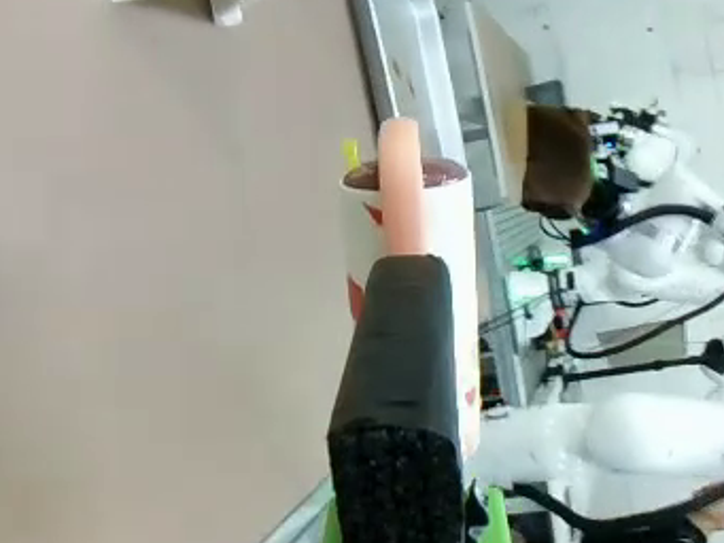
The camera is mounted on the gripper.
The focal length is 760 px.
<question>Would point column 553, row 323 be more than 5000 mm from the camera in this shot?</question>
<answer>No.</answer>
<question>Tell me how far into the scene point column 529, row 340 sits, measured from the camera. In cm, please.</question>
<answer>235 cm.</answer>
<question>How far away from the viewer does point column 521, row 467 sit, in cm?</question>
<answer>104 cm.</answer>
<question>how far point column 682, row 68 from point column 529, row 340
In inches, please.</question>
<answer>88 in.</answer>
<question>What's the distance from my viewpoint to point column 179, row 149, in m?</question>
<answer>0.47 m.</answer>
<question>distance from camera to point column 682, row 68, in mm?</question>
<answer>3739 mm.</answer>
